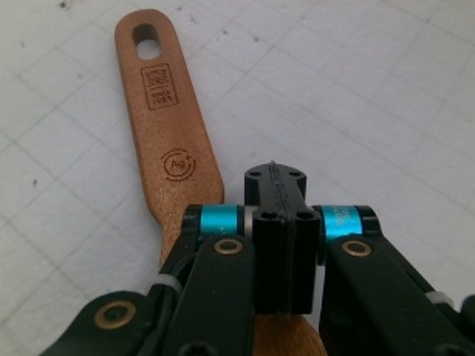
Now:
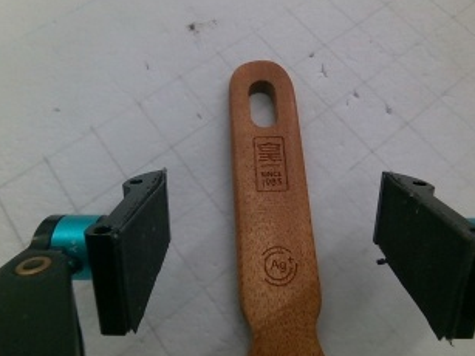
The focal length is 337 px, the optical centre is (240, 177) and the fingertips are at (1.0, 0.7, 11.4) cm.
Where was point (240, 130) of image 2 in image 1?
[128, 65]
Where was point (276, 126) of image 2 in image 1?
[160, 56]
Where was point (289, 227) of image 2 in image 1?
[183, 132]
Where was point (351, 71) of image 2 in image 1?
[218, 15]
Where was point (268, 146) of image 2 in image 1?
[155, 72]
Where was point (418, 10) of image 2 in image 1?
out of view
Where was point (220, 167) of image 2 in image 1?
[107, 114]
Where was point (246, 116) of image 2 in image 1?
[132, 54]
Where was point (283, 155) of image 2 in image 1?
[170, 77]
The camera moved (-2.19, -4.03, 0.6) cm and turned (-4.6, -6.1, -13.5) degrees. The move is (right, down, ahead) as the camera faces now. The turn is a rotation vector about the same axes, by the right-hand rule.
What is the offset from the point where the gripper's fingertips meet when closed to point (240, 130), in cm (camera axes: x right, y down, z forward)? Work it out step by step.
Same point in image 1: (128, 65)
Lens distortion: small
Without the rotation = (128, 65) rotated by (4.6, 6.1, 13.5) degrees = (196, 18)
Disparity in y = 18 − 130 = -112 px
Pixels from centre = 18 − 177 = -159 px
Depth = (focal length × move down − pixels from centre × move ahead) ÷ disparity = (337 × (-4.03) − (-159) × 0.6) ÷ (-112) = (-1358.11 − (-95.4)) ÷ (-112) = -1262.71 ÷ (-112) = 11.3 cm
Right of the camera = (x − centre x) × depth ÷ focal length = (240 − 240) × 11.3 ÷ 337 = 0.0 cm
Down from the camera = (y − centre y) × depth ÷ focal length = (130 − 177) × 11.3 ÷ 337 = -1.6 cm
Offset = (right, down, depth) − fingertips = (0.0, -1.6, 11.3) − (1.0, 0.7, 11.4) = (-1.0, -2.3, -0.1) cm
Would the fingertips close on that exact spot? no
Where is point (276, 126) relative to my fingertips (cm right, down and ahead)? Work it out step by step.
Same point in image 1: (160, 56)
Lens distortion: small
Without the rotation = (160, 56) rotated by (4.6, 6.1, 13.5) degrees = (229, 15)
Disparity in y = 15 − 126 = -111 px
Pixels from centre = 15 − 177 = -162 px
Depth = (focal length × move down − pixels from centre × move ahead) ÷ disparity = (337 × (-4.03) − (-162) × 0.6) ÷ (-111) = (-1358.11 − (-97.2)) ÷ (-111) = -1260.91 ÷ (-111) = 11.4 cm
Right of the camera = (x − centre x) × depth ÷ focal length = (276 − 240) × 11.4 ÷ 337 = 1.2 cm
Down from the camera = (y − centre y) × depth ÷ focal length = (126 − 177) × 11.4 ÷ 337 = -1.7 cm
Offset = (right, down, depth) − fingertips = (1.2, -1.7, 11.4) − (1.0, 0.7, 11.4) = (0.2, -2.4, 0.0) cm
Would the fingertips close on that exact spot? no
